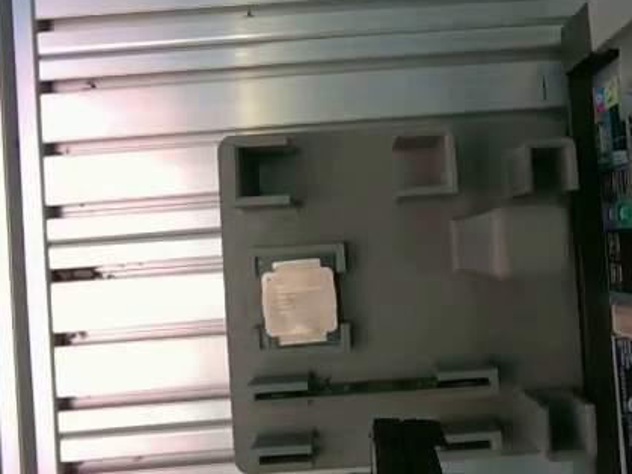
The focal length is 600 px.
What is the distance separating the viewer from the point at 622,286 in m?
0.329

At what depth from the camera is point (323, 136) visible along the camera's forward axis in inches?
14.51

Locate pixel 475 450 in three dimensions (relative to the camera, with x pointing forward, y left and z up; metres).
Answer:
(0.344, -0.093, -0.124)

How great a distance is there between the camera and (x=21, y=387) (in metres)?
0.385

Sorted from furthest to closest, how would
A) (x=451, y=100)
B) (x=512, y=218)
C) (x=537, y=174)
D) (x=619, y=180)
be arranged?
(x=451, y=100) → (x=537, y=174) → (x=619, y=180) → (x=512, y=218)

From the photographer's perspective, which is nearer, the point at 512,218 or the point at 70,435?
the point at 512,218

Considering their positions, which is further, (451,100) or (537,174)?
(451,100)

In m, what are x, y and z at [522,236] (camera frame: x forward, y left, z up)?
(0.226, -0.080, 0.000)

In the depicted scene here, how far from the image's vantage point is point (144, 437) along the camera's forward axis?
1.253 ft

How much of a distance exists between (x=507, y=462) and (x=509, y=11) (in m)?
0.286

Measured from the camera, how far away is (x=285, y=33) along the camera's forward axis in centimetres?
37.8

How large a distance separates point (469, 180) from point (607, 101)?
9.1cm

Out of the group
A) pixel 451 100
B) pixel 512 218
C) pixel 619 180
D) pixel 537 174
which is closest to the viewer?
pixel 512 218

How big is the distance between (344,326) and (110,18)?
0.244 meters

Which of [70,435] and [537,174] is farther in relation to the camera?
[70,435]

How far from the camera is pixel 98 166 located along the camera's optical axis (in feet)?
1.259

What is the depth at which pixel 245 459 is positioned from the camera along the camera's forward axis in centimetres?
36.9

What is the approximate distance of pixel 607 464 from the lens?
0.352 m

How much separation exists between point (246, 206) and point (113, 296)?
0.373ft

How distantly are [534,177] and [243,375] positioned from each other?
213mm

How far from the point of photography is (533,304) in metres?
0.362

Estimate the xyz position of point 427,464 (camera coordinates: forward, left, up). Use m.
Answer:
(0.128, -0.024, -0.049)

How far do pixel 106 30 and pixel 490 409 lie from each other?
13.28 inches
